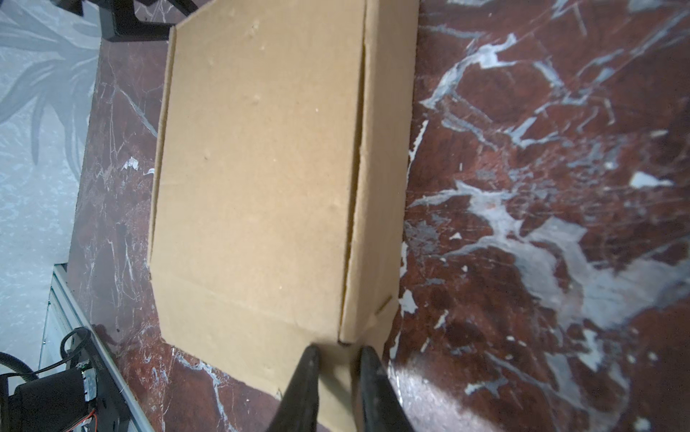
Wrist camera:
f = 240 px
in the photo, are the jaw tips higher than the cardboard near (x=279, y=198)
no

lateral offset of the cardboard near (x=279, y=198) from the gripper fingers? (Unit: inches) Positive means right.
-0.9

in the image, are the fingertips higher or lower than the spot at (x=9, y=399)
higher

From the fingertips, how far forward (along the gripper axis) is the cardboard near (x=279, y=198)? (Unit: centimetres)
3.5

